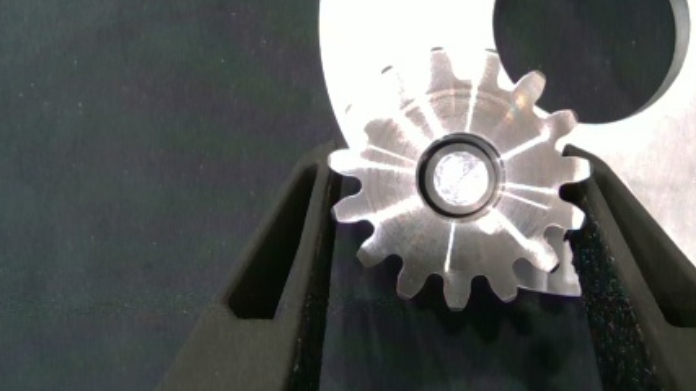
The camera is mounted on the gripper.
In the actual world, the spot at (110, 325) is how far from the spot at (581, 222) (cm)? 11.7cm
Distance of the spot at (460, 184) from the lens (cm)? 9.8cm
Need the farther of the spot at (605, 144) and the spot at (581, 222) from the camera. The spot at (605, 144)
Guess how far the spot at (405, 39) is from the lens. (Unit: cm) 13.2cm
